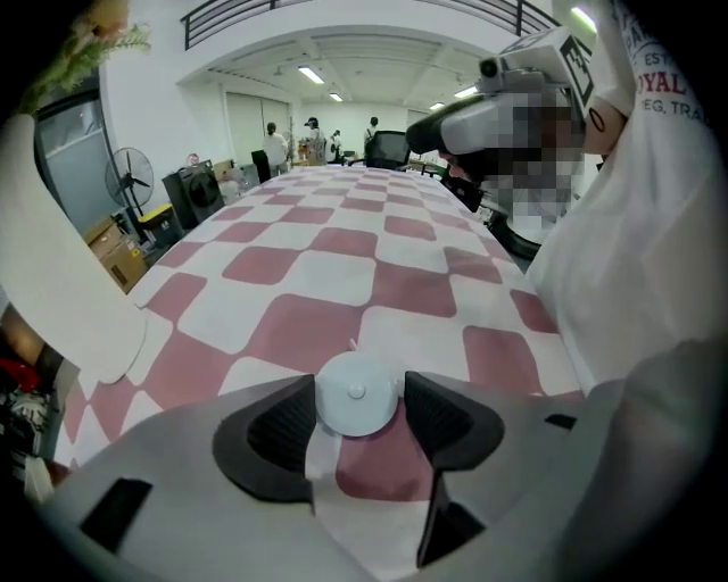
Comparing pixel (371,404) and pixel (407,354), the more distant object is pixel (407,354).
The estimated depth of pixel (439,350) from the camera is 4.9 in.
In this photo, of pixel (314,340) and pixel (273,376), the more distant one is pixel (314,340).
